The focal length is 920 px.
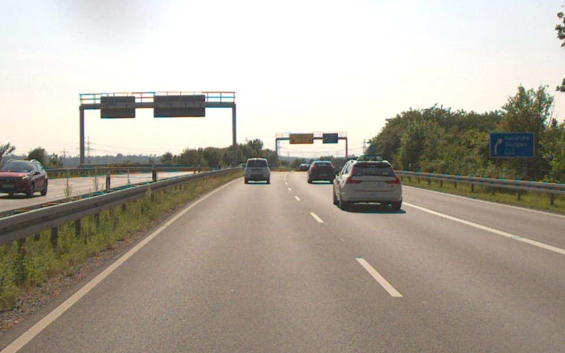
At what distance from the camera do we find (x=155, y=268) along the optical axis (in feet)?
41.8

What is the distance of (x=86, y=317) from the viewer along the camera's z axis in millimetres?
8803

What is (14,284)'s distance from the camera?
10.1 m

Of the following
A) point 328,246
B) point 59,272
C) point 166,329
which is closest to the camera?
point 166,329

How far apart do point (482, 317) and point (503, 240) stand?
8775 millimetres

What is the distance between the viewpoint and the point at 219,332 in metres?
8.10

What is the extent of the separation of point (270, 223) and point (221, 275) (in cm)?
898

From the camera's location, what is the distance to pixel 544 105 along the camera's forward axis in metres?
45.8

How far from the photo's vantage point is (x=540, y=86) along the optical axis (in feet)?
149

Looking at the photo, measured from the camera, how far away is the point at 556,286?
11.2m

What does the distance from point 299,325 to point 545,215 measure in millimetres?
18874

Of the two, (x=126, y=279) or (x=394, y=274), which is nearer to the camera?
(x=126, y=279)

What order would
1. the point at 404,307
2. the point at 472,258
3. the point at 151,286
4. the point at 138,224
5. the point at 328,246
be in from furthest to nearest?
the point at 138,224 > the point at 328,246 > the point at 472,258 > the point at 151,286 > the point at 404,307

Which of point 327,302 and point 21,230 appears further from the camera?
point 21,230

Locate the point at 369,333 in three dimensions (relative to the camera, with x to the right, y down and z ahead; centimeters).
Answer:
(76, 132, 815)

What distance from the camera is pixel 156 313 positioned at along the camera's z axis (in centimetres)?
898

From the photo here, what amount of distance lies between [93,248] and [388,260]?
465 cm

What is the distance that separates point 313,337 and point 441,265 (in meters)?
5.88

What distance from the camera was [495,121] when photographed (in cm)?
4816

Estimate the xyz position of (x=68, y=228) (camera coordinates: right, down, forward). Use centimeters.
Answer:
(-374, 87, 1610)

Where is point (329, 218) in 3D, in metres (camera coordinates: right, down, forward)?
(1.19, 1.01, 23.27)

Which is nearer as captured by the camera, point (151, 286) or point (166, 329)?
point (166, 329)

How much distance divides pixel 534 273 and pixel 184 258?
511cm
